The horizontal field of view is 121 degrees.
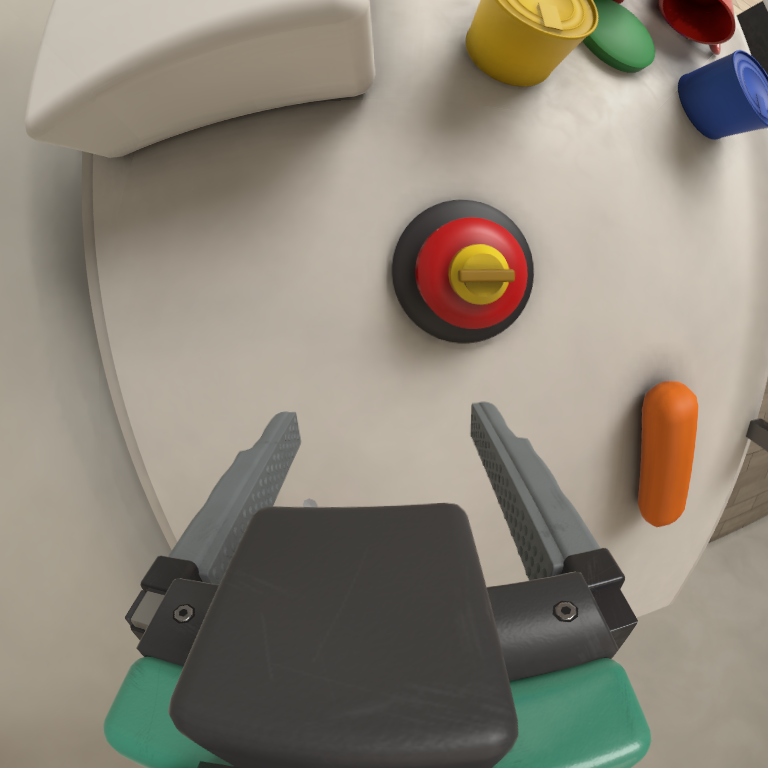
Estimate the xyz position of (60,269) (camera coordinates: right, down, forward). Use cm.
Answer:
(-40.9, -14.5, 31.2)

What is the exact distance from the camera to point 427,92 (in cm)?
22.8

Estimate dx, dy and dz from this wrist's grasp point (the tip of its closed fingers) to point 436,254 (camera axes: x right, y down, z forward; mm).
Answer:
(35, -105, 63)

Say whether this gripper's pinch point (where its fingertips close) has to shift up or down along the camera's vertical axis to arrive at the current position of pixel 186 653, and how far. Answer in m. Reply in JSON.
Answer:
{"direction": "down", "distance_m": 0.026}

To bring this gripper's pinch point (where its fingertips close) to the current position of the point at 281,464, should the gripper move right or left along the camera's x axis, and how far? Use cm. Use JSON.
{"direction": "left", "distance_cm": 4.0}

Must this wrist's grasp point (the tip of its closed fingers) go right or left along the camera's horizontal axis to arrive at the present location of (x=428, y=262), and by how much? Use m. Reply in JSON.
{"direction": "right", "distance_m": 0.030}

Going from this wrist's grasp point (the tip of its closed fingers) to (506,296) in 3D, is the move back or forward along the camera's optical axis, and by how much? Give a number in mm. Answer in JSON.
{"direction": "forward", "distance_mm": 70}

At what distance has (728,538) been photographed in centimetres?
152.5

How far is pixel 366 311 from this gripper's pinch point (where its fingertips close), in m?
0.147

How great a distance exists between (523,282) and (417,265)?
77 mm

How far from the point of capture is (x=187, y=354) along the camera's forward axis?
30.5 cm

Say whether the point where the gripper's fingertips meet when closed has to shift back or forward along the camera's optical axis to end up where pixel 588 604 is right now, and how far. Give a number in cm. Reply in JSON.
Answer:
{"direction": "back", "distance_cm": 12.0}

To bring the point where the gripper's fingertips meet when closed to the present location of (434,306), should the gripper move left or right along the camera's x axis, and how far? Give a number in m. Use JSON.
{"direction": "right", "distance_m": 0.035}

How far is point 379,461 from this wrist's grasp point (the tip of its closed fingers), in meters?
0.179

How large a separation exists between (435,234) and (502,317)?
2.97 inches

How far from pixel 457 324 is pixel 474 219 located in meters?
0.076

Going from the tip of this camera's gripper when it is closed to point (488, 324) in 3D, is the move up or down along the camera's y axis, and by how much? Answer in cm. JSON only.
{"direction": "up", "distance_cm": 6.1}

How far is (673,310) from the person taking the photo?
0.281 m

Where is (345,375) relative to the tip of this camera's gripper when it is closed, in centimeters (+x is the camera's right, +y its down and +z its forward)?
(-3.3, -2.6, 14.3)

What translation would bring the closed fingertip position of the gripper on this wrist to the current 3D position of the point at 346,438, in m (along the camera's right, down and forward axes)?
(-0.035, 0.032, 0.163)
